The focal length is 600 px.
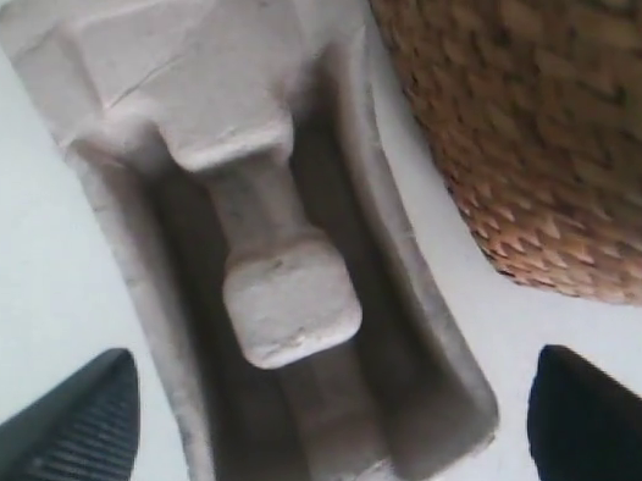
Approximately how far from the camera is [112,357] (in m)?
0.110

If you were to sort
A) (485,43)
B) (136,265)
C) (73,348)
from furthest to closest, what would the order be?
(73,348)
(136,265)
(485,43)

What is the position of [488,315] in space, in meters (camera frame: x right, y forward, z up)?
(0.049, 0.176, -0.022)

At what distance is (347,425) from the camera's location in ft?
0.428

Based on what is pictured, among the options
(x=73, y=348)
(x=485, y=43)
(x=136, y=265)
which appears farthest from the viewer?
(x=73, y=348)

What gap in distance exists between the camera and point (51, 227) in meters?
0.170

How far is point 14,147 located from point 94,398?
0.100m

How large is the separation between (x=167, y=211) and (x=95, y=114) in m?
0.025

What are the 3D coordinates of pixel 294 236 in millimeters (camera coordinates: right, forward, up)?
(-6, 131, 1)

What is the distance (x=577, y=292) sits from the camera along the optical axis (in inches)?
5.52

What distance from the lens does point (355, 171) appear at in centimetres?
13.4

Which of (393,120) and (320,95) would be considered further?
(393,120)

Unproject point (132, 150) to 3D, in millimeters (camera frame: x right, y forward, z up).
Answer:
(-41, 131, 19)

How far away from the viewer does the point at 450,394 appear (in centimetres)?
12.8

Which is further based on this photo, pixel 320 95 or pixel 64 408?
pixel 320 95

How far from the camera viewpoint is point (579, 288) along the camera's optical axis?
0.445 ft

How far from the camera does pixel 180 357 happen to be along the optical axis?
0.125 meters

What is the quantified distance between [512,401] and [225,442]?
89 millimetres

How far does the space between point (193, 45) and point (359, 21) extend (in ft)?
0.119

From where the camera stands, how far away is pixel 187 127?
0.131 metres

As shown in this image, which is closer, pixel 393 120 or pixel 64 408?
pixel 64 408

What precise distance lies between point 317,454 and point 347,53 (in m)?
0.086

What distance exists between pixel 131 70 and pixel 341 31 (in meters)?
0.045
